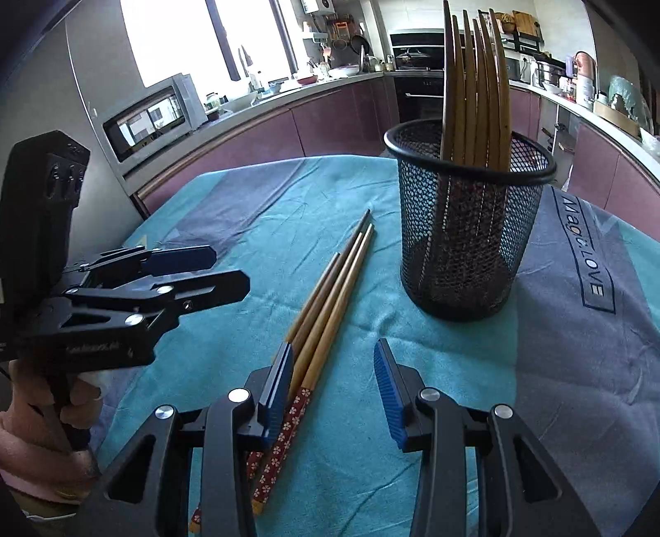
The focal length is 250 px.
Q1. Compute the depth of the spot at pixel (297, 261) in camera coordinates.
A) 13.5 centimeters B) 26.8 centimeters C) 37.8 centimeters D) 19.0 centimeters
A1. D)

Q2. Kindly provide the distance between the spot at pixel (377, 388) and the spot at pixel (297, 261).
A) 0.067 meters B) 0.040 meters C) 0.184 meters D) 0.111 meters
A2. D)

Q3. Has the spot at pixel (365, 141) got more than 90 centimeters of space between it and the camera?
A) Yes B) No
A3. A)

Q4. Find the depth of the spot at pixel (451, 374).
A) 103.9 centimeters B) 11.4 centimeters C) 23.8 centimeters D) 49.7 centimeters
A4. B)

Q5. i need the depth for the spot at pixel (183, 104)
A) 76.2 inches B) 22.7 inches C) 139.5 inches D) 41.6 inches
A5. B)

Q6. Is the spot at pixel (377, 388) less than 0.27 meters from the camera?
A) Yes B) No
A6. A)

